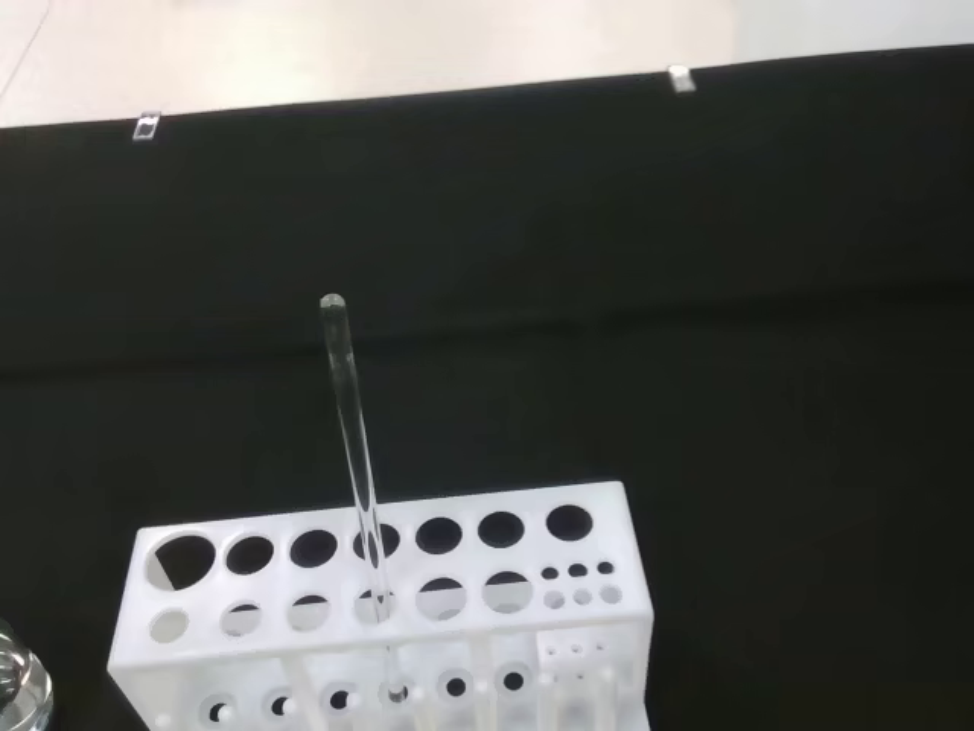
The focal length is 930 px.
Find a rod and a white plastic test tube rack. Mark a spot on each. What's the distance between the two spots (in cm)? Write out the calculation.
Rod: pixel (332, 303), depth ≈ 29.8 cm
White plastic test tube rack: pixel (519, 625), depth ≈ 38.9 cm
Difference in the image plane ≈ 14.3 cm
Depth difference = 38.9 - 29.8 = 9.1 cm
Total distance = √(difference in the image plane² + depth difference²) = √(14.3² + 9.1²) = 16.9 cm
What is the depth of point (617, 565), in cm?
40.7
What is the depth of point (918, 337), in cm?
62.6
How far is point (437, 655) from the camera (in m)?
0.470
